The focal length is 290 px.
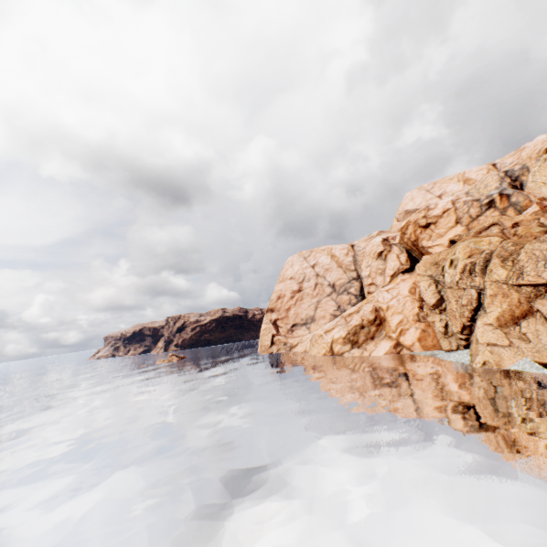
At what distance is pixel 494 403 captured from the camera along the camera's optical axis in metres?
21.0

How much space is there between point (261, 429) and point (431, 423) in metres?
11.5

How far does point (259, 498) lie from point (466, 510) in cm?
826

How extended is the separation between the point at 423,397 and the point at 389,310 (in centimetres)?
2948

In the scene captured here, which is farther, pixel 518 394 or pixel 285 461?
pixel 518 394

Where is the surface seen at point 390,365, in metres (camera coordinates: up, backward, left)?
(-11.95, -38.53, -15.11)

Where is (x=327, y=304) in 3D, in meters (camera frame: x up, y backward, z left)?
(-8.15, -78.02, -14.36)

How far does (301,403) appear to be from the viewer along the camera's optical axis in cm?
2693

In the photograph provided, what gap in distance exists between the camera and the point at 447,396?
933 inches

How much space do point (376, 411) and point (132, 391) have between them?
3682 cm

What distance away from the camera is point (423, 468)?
14.2 meters

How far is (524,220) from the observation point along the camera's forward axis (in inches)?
1696

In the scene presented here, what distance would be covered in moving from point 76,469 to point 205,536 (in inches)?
511

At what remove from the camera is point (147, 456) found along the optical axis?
19.5m

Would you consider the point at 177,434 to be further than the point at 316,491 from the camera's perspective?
Yes

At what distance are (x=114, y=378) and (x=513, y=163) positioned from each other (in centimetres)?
10005

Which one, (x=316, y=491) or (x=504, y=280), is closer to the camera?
(x=316, y=491)

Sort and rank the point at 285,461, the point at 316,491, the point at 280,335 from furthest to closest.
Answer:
1. the point at 280,335
2. the point at 285,461
3. the point at 316,491

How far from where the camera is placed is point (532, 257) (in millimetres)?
34024

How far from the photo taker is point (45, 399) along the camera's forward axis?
47665 mm

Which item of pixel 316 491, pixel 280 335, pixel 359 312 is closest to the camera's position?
pixel 316 491

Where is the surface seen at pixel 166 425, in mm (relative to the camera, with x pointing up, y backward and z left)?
(-13305, -25617, 9320)

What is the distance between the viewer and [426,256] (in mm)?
48045
